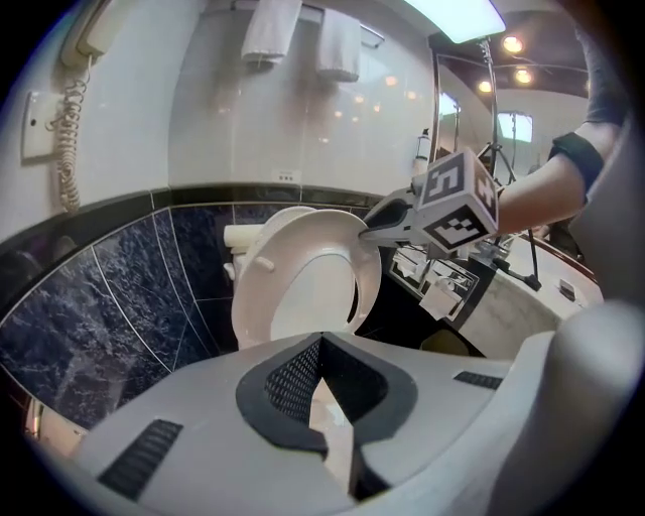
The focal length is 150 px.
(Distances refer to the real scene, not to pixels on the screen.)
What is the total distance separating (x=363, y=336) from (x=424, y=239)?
3.331 feet

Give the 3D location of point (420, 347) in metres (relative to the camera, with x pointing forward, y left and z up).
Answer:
(0.581, -0.480, -0.436)

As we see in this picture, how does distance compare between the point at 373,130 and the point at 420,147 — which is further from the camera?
the point at 420,147

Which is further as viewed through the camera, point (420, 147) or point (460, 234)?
point (420, 147)

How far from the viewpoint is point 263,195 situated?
485 mm

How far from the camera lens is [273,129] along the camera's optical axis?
0.399 m

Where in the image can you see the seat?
[265,271]

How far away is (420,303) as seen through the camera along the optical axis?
1.549 ft

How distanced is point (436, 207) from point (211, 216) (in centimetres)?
59.1

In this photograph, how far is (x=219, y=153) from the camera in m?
0.375

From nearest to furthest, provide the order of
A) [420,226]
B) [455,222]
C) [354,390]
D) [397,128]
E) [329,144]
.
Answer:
[354,390] → [455,222] → [420,226] → [329,144] → [397,128]

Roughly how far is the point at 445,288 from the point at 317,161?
60.7 centimetres

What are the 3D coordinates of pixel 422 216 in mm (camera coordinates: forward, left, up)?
(144, -111, 43)

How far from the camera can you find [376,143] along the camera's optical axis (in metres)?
0.533

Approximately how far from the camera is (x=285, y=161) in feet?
1.516

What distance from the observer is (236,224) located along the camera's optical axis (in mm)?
495

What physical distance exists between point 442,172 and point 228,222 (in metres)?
0.575

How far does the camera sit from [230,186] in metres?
0.433
